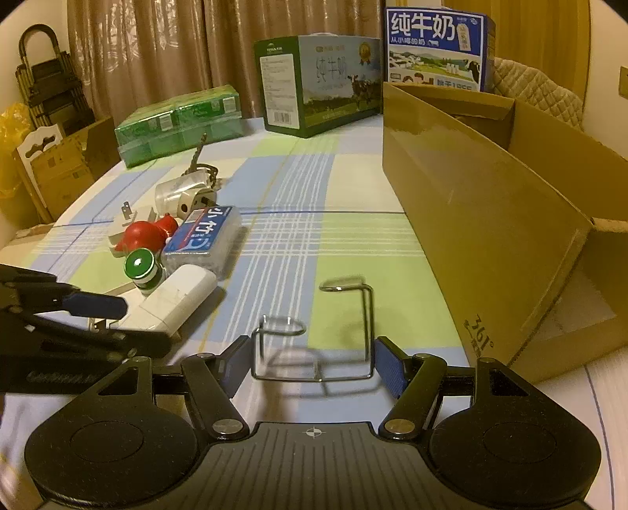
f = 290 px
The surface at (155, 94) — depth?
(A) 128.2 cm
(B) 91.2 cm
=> A
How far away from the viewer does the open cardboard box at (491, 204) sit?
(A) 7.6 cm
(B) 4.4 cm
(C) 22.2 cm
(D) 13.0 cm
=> D
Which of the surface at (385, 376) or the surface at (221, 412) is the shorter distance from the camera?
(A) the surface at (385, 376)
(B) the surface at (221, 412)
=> B
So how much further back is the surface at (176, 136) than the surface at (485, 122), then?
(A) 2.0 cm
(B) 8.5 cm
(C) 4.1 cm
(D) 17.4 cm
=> D
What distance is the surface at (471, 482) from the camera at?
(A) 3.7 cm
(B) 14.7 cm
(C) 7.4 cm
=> A
